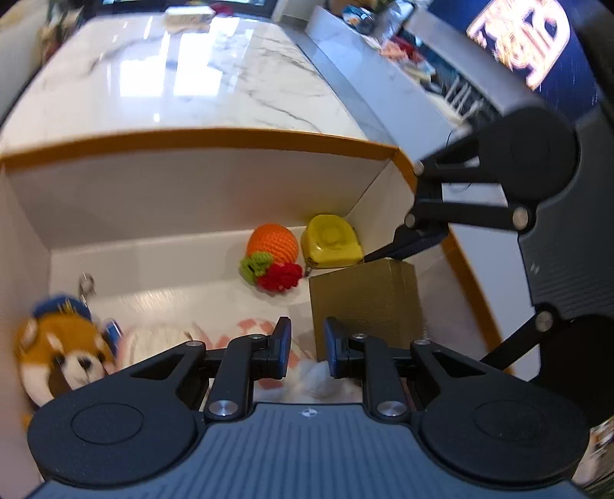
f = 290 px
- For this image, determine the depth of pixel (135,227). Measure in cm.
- 21.4cm
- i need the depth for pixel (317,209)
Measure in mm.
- 275mm
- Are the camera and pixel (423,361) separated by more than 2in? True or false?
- True
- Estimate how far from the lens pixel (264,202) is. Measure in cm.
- 24.5cm
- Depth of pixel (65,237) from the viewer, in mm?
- 185mm
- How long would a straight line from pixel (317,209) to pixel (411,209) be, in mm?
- 141mm
